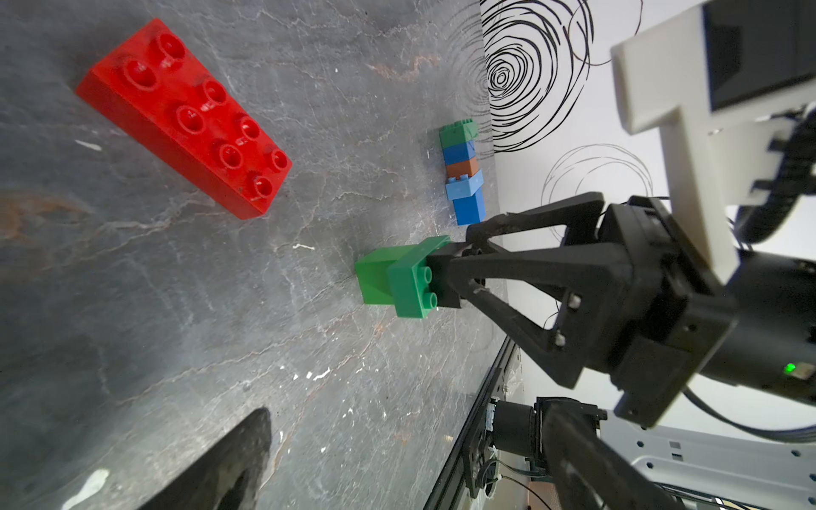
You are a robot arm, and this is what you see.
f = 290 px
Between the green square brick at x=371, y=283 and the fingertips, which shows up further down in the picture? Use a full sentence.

The fingertips are further down in the picture.

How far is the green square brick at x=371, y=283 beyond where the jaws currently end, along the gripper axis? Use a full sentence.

Moving straight along its axis, the tool tip reaches the level of the green square brick at x=371, y=283 after 11.1 cm.

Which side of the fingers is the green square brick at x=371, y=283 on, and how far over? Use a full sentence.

Laterally, the green square brick at x=371, y=283 lies away from the gripper tips by 2.4 cm to the left.

